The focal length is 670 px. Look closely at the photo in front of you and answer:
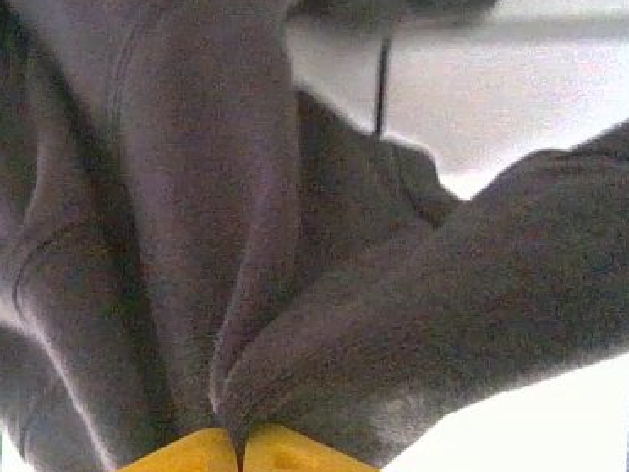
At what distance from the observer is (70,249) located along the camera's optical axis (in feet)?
0.586

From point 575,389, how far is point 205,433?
204 mm

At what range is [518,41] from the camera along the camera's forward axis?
25.6 cm

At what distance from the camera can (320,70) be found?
0.280m

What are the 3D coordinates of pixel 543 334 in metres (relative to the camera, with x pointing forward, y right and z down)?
(0.119, 0.038, 0.017)

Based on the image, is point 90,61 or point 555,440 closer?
point 90,61

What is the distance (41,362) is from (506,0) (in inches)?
8.25

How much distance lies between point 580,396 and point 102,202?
0.184 m

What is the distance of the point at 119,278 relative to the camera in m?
0.179

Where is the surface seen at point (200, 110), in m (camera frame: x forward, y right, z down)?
(0.179, -0.031, -0.034)

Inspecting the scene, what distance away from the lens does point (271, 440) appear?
0.280ft

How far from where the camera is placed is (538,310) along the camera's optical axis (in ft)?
0.392

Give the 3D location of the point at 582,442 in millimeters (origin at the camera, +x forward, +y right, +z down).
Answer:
(257, 96, 75)

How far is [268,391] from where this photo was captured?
99mm

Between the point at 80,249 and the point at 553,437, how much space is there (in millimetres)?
186

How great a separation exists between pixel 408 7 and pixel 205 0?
9.7 cm

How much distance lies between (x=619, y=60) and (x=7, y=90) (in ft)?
0.708

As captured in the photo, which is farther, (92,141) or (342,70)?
(342,70)

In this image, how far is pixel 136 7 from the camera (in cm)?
19.6

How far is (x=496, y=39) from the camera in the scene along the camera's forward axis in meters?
0.258

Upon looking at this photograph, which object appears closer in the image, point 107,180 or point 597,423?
point 107,180
